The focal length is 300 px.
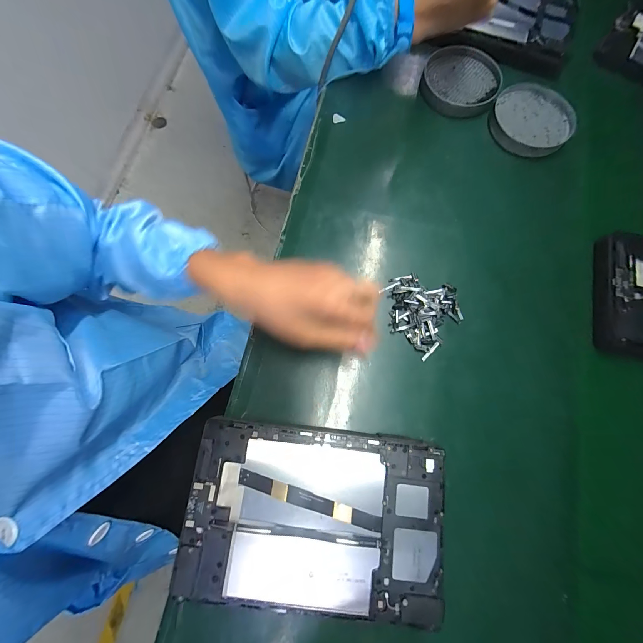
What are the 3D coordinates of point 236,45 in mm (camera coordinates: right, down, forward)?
(-126, -413, 441)

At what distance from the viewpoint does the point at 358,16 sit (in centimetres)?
38.1

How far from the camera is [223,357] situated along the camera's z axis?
480 mm

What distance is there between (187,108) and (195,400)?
5.298 feet

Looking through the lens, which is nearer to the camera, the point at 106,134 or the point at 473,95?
the point at 473,95

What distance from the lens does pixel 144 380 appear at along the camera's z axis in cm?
29.4

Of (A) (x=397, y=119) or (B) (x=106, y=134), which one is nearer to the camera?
(A) (x=397, y=119)

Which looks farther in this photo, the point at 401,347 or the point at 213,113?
the point at 213,113

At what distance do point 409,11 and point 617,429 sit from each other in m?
0.571

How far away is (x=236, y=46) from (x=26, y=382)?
52.4cm

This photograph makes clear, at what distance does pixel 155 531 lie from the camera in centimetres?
38.0

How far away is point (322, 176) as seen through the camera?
0.417 meters

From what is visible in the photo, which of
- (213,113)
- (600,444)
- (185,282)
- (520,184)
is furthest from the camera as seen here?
(213,113)

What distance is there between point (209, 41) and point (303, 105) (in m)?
0.194

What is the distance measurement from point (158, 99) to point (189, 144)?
0.867 feet

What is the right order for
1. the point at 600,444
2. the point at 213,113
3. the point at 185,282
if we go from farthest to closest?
the point at 213,113 → the point at 600,444 → the point at 185,282

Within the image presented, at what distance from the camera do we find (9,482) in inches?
7.45

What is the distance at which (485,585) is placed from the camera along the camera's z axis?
287 millimetres

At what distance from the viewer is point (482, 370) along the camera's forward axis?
0.351m

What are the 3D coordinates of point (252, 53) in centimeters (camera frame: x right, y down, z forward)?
(-10.4, -40.6, 44.7)

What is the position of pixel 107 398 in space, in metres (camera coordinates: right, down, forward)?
(-0.182, 0.065, 0.251)

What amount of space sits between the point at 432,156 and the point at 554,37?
0.316 meters

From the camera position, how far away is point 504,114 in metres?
0.435
